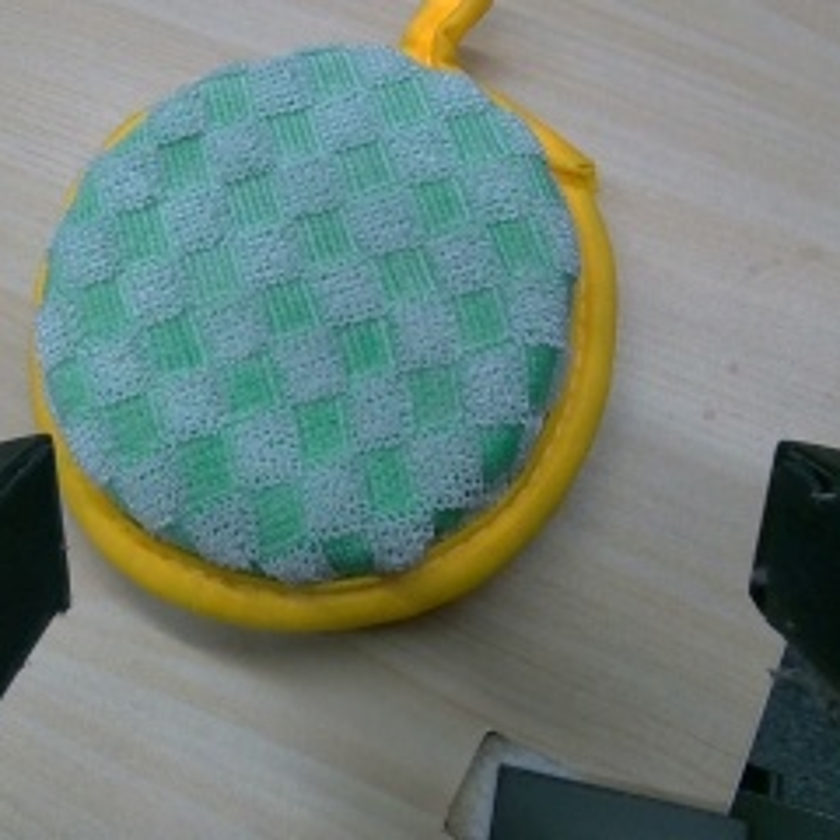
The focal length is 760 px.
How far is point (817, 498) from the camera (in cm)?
8.1
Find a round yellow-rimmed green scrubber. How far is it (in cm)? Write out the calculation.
Position in the image: (309, 316)
Endpoints: (239, 63), (418, 609)
Size in pixels = √((418 - 239)² + (609 - 63)²) = 575 px
Real size ≈ 11.4 cm
Depth = focal length · real size / size in pixels = 760 · 11.4 / 575 = 15.1 cm
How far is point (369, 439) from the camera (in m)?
0.133
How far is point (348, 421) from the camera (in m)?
0.134
